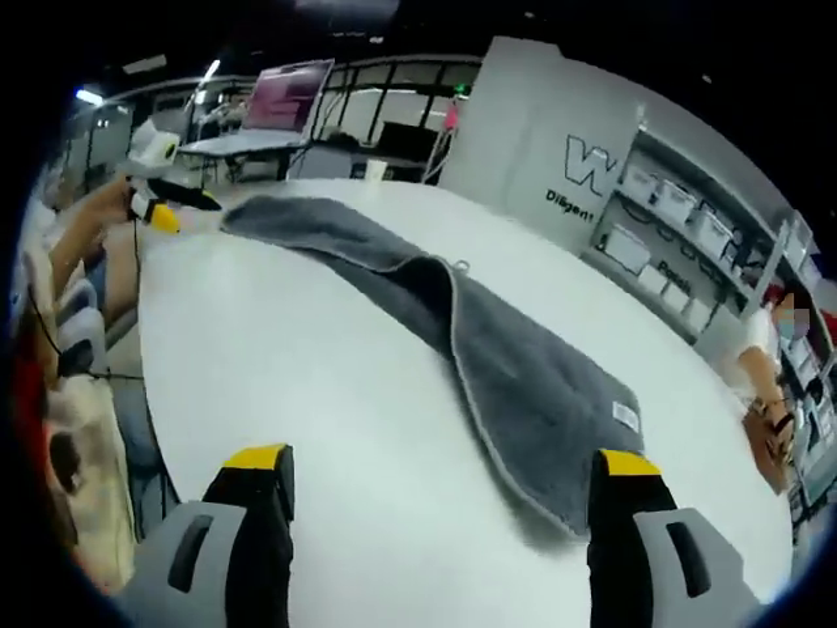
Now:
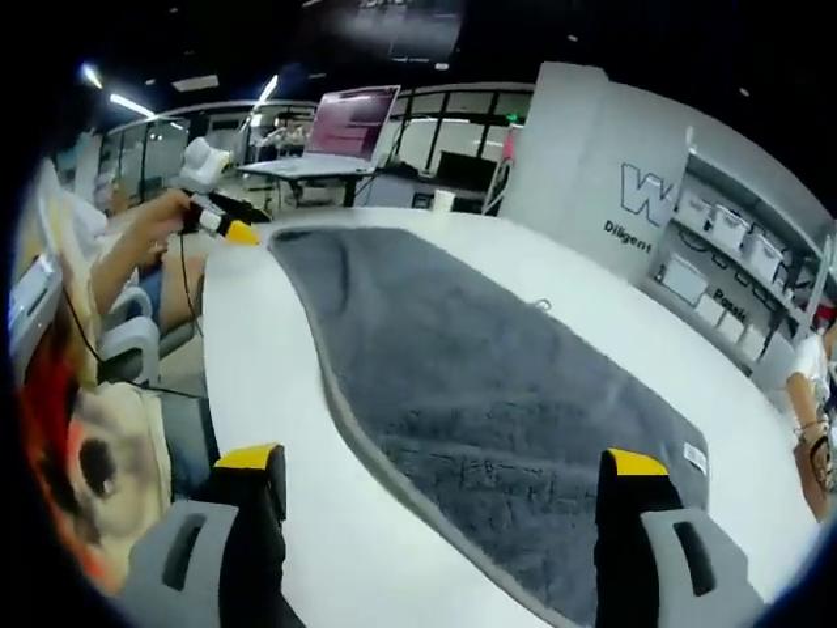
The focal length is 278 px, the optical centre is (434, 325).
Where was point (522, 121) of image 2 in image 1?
[468, 92]
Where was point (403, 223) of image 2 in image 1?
[335, 193]
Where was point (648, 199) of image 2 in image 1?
[592, 171]
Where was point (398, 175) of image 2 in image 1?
[336, 147]
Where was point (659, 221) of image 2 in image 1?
[603, 192]
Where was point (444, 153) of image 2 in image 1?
[386, 124]
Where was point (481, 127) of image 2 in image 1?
[426, 98]
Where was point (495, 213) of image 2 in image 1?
[434, 182]
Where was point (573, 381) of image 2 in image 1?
[489, 340]
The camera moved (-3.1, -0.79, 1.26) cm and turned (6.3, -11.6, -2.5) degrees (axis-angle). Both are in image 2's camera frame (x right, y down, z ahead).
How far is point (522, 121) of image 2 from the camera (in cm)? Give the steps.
Match in image 1: (468, 92)
Lens distortion: too large to triangulate
Depth by eye ≈ 285.3 cm
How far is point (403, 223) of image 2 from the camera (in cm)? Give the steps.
Match in image 1: (335, 193)
Lens distortion: too large to triangulate
Depth by eye ≈ 71.1 cm
